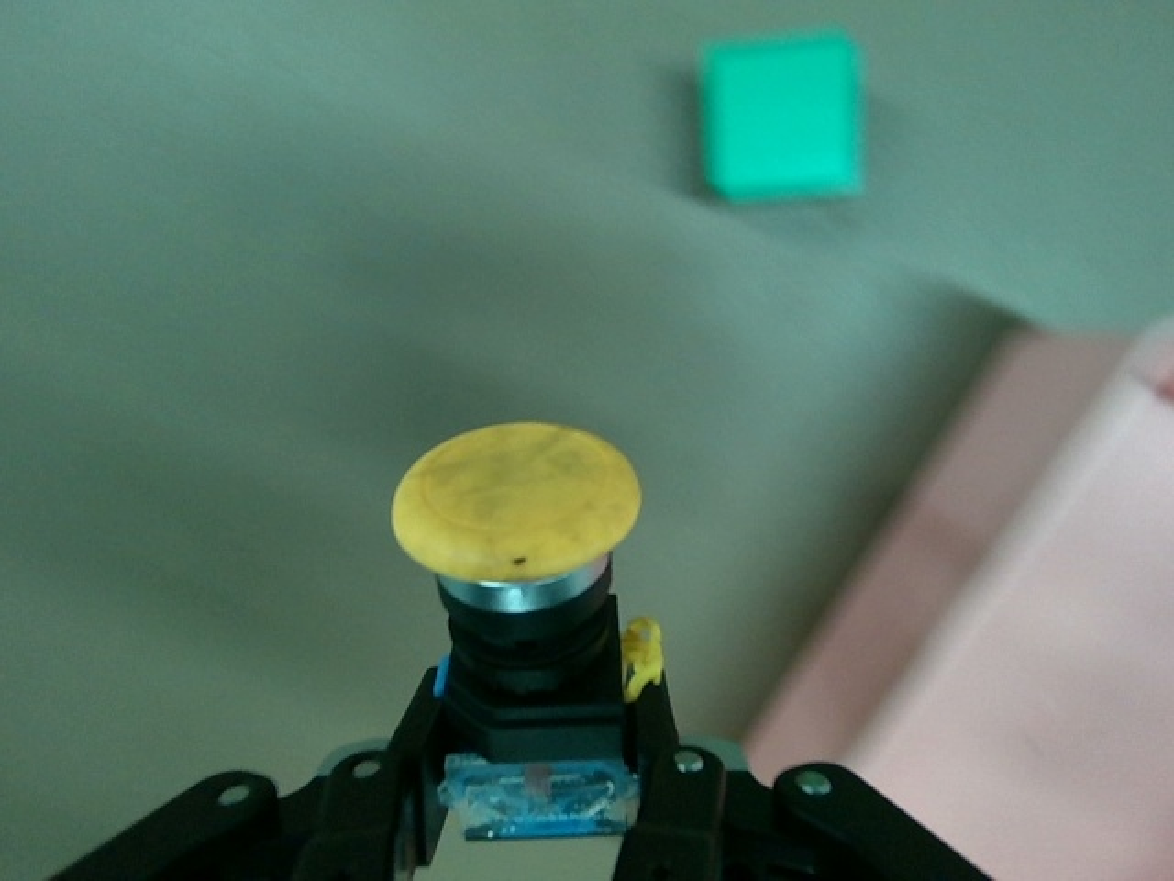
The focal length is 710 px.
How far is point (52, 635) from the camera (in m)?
0.402
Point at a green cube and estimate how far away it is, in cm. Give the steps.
Pixel: (780, 96)
Opposite edges: (778, 38), (786, 197)
Span in the image = √((786 - 778)² + (197 - 38)²) = 159 px
Real span ≈ 5.5 cm
Depth = focal length × real span / span in the image = 710 × 5.5 / 159 = 24.6 cm
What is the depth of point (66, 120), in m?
0.326
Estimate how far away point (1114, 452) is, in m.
0.305
